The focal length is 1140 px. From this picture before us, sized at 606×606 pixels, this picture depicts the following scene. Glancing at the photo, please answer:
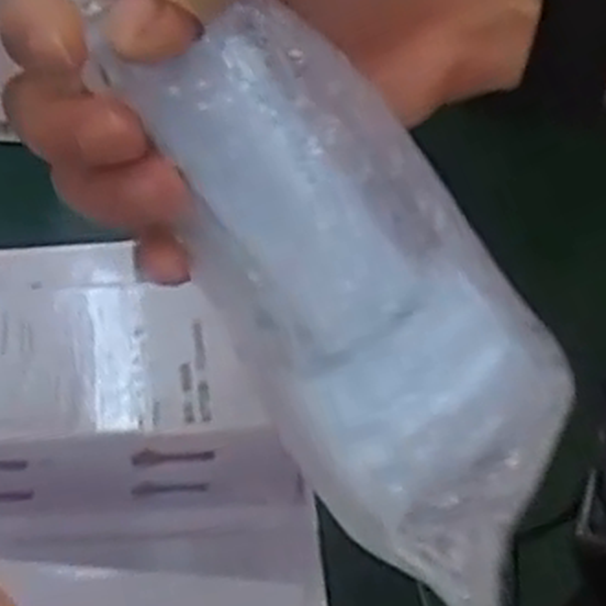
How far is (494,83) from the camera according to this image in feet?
1.063

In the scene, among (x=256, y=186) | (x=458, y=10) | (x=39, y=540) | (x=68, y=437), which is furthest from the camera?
(x=39, y=540)

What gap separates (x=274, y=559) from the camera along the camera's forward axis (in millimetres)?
497

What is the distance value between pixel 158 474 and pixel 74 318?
0.072 meters

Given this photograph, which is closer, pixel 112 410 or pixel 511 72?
pixel 511 72

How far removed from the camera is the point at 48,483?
45.9cm

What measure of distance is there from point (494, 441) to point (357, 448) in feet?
0.111

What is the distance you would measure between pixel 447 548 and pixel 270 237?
88 mm

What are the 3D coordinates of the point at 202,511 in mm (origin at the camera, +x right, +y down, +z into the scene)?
(-43, 89, 486)

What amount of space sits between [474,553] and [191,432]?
6.87 inches

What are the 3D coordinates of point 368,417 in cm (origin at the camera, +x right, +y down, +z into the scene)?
(1.5, 2.7, 27.5)

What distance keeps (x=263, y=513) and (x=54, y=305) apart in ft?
0.417

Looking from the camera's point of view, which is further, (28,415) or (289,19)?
(28,415)

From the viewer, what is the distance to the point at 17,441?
1.395ft

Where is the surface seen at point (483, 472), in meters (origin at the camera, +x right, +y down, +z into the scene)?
(0.044, 0.041, 0.283)

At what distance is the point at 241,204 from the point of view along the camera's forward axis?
0.865 feet

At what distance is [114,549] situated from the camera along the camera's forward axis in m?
0.480

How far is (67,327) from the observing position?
45.6 cm

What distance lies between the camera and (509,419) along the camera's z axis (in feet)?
0.932

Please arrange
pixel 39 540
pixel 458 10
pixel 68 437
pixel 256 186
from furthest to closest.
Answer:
pixel 39 540 → pixel 68 437 → pixel 458 10 → pixel 256 186

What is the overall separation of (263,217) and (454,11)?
8.6 cm

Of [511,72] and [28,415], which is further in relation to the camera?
[28,415]

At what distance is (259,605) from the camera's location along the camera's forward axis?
40.0 centimetres
